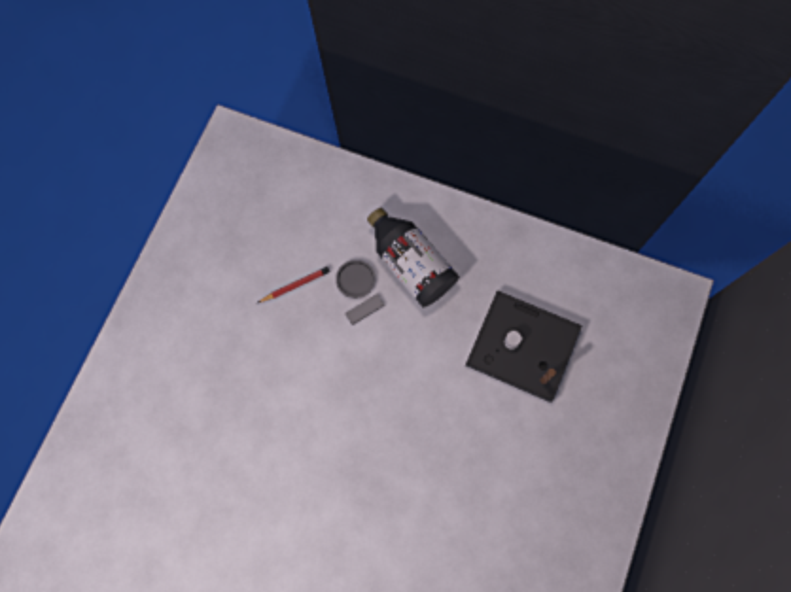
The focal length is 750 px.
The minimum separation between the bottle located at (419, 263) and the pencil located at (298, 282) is 0.07 metres.
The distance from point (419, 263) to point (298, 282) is 0.18 metres.
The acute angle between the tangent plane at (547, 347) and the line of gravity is 90 degrees.
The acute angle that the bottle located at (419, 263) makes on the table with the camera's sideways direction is 51 degrees.
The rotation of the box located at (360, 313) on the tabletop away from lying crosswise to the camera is 32 degrees.
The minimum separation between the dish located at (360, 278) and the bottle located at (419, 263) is 0.02 metres.
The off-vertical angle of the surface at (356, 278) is 90 degrees.
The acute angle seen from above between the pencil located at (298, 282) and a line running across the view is 26 degrees.
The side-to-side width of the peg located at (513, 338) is 0.02 metres.
